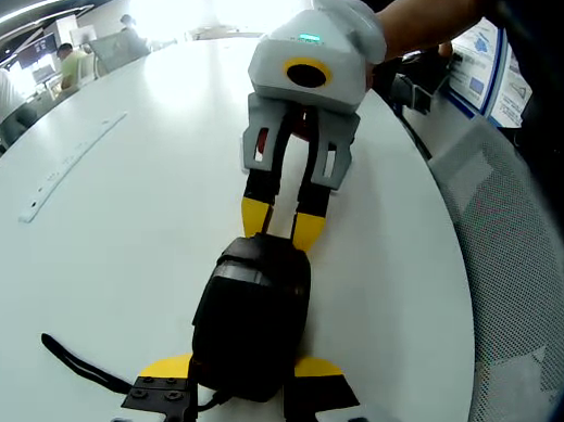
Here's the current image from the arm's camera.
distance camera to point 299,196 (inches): 7.3
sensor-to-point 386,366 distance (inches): 5.3
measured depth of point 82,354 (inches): 4.4
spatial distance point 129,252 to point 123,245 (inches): 0.5
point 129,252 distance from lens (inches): 7.2
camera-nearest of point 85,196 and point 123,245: point 123,245
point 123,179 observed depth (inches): 10.0
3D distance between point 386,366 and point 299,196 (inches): 6.0
